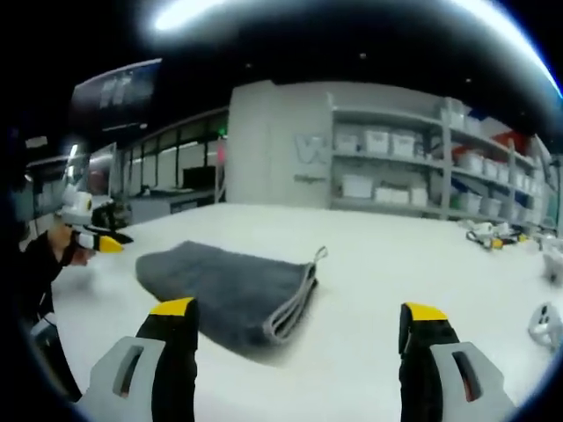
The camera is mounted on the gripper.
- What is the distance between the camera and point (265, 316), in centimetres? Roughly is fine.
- About 19 centimetres.
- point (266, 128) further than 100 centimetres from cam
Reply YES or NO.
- YES.
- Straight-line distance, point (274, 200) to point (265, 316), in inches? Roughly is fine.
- approx 106 inches
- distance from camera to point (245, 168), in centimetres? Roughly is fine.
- Roughly 284 centimetres.
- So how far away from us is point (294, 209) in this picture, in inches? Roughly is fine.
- Close to 41 inches.
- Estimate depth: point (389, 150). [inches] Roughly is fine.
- 72 inches or so.
